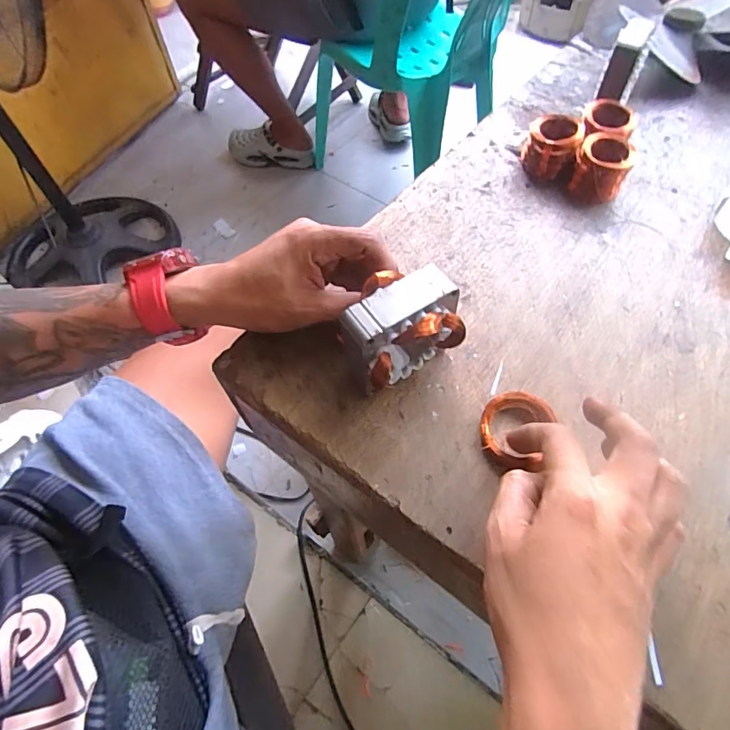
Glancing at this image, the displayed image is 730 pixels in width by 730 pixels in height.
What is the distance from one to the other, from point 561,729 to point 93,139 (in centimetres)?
180.5

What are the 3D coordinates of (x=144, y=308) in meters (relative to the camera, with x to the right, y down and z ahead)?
(-0.151, -0.040, 0.334)

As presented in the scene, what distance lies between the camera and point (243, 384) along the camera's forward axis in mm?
348

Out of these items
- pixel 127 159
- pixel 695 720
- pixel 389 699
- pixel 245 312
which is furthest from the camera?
pixel 127 159

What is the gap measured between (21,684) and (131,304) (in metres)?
0.225

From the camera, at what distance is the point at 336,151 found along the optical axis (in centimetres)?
157.6

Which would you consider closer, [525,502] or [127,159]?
[525,502]

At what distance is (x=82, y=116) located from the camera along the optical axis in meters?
1.452

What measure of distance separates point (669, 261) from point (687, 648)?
0.297m

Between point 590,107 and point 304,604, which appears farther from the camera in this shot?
point 304,604

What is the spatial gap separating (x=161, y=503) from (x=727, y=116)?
73.7 cm

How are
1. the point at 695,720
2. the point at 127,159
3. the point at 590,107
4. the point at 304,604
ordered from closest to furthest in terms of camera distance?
1. the point at 695,720
2. the point at 590,107
3. the point at 304,604
4. the point at 127,159

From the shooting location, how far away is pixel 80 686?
0.279 meters

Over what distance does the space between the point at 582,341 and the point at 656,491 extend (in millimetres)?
150

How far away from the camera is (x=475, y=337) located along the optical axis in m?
0.359

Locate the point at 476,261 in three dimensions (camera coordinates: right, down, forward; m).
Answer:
(0.099, -0.092, 0.400)

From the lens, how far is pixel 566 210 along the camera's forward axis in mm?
425

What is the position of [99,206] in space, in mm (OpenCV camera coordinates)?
(-789, -480, 1443)

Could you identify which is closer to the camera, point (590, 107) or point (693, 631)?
point (693, 631)

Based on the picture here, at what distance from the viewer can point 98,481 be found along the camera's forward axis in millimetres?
437

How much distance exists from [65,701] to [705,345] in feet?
1.553

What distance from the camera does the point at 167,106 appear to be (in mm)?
1696

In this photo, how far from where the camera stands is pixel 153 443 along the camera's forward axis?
18.82 inches
